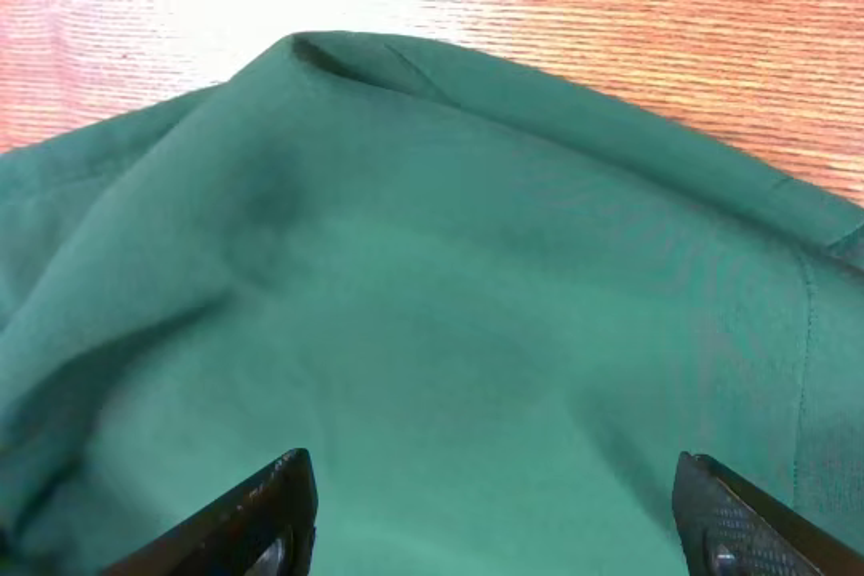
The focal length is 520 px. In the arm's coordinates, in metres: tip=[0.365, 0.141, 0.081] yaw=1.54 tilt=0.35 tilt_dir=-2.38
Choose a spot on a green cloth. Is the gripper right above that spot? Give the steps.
Green cloth: at (396, 261)
Going straight down, the gripper lands at: (572, 344)
Gap right in the picture ≈ -0.065 m
Gap up in the picture ≈ 0.026 m
Picture right, in the arm's axes = (cos(yaw), sin(yaw)) = (cos(1.54), sin(1.54)) = (0.031, 1.000)
Picture up, in the arm's axes = (-sin(yaw), cos(yaw)) = (-1.000, 0.031)
Move = gap right · picture right + gap up · picture up = -0.065 · (0.031, 1.000) + 0.026 · (-1.000, 0.031) = (-0.028, -0.064) m
Target = tip + move = (0.365, 0.141) + (-0.028, -0.064) = (0.337, 0.077) m
Length of the move = √((-0.028)² + (-0.064)²) = 0.070 m
Lined up (within 0.02 m)? 0.070 ≥ 0.02, so no
